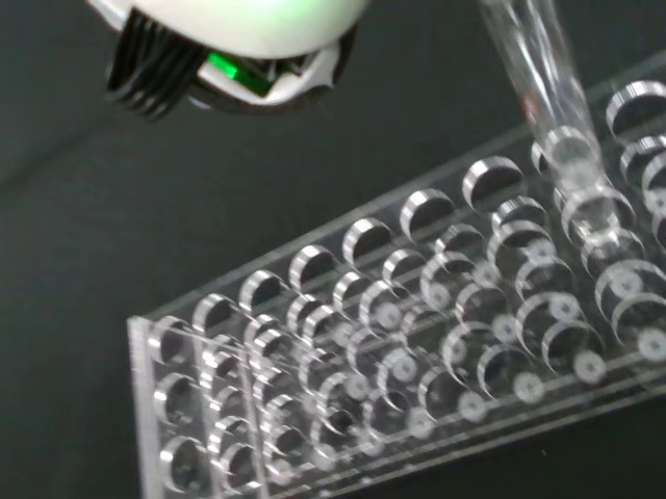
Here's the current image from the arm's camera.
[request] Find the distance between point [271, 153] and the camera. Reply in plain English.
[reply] The distance from the camera to point [271, 153] comes out to 358mm.
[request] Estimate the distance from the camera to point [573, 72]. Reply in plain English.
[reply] The z-distance from the camera to point [573, 72] is 272mm.
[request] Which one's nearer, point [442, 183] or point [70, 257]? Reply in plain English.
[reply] The nearer to the camera, of point [442, 183] and point [70, 257], is point [442, 183].
